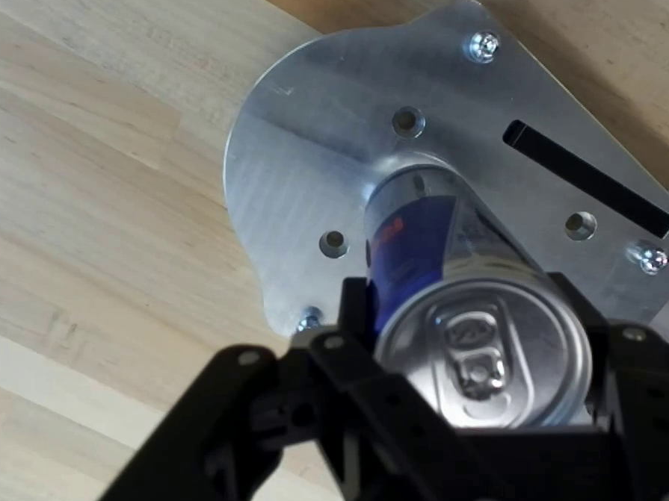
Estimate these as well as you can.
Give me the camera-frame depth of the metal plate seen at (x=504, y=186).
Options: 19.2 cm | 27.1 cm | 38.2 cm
27.1 cm
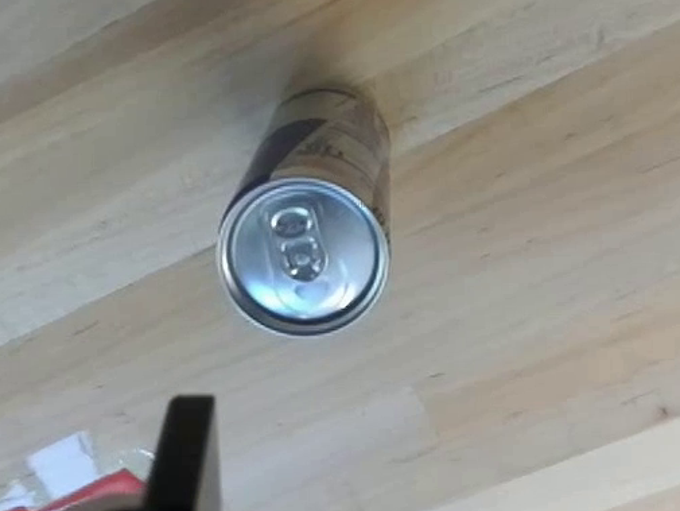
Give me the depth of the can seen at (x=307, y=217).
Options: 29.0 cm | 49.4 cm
29.0 cm
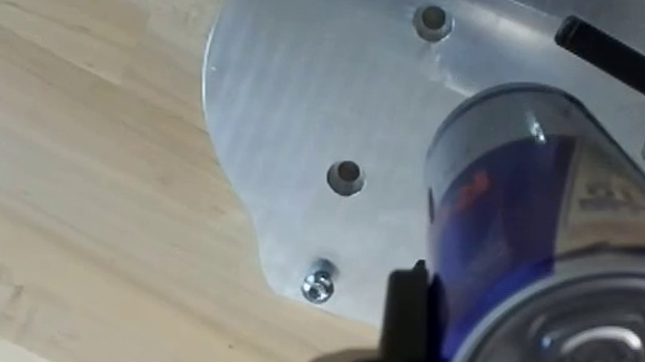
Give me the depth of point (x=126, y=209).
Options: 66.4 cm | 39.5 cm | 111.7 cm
39.5 cm
